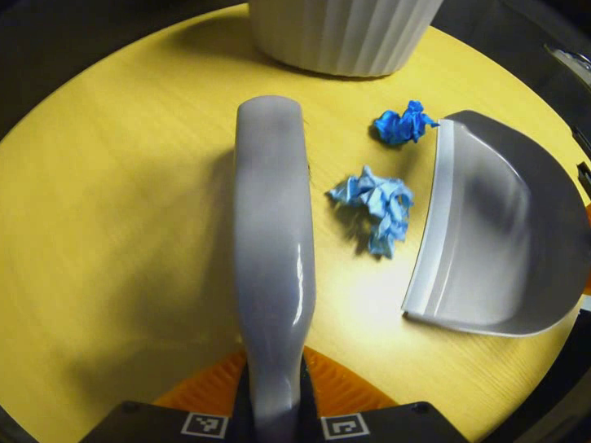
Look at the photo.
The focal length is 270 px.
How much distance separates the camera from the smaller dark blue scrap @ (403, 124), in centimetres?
18.4 cm.

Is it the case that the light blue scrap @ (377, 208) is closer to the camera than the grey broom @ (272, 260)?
No.

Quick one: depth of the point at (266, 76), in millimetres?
231 mm.

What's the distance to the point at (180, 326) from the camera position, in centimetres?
14.5 cm.

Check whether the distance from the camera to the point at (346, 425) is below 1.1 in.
No.

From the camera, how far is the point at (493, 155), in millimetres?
213 mm.

